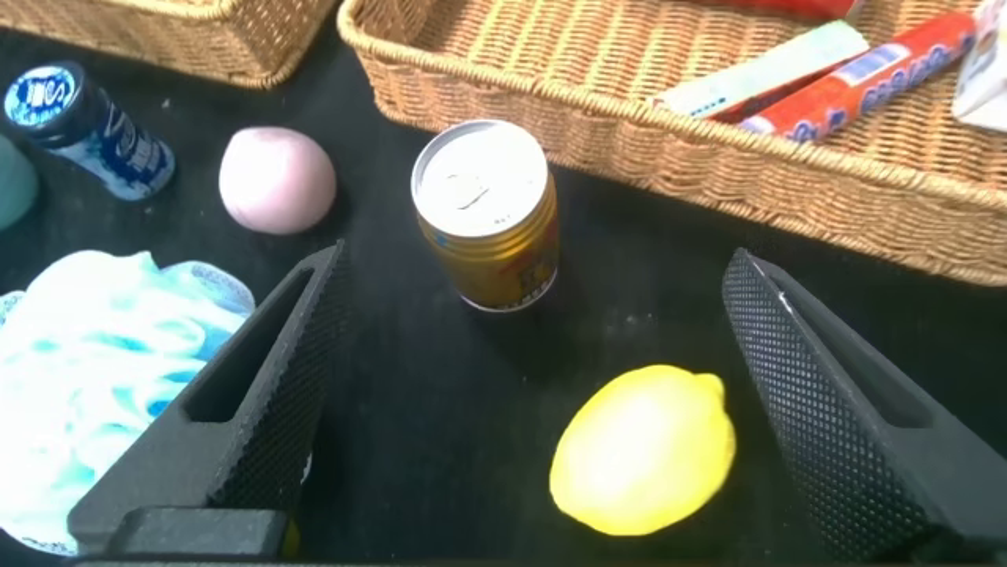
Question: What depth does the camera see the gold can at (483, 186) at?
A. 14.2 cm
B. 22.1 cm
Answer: B.

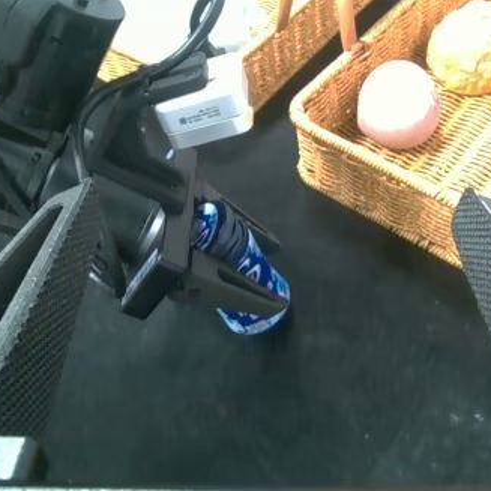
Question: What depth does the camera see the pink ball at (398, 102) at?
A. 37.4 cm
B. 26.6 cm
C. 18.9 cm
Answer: A.

